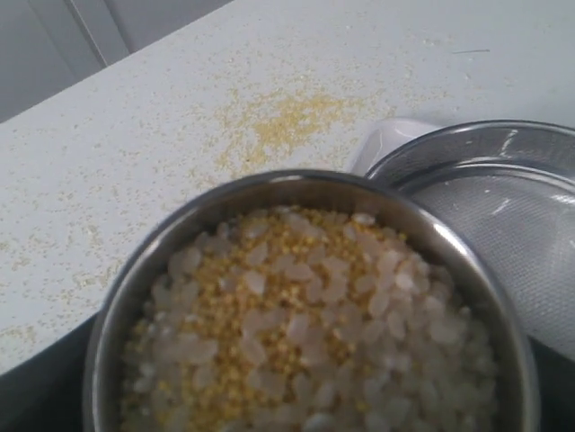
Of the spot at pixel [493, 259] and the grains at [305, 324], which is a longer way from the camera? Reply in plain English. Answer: The spot at pixel [493, 259] sits farther back.
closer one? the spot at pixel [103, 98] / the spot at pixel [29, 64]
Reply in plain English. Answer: I'd say the spot at pixel [103, 98].
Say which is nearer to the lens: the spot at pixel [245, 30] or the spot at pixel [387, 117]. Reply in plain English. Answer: The spot at pixel [387, 117] sits closer.
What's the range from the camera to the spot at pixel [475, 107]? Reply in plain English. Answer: That's 40 centimetres.
